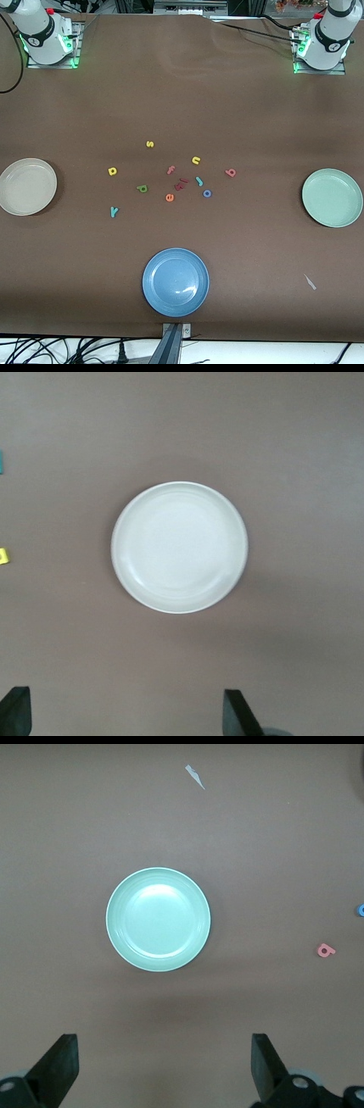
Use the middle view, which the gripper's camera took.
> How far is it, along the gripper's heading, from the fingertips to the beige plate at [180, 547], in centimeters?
34.9
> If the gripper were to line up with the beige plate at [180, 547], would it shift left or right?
right
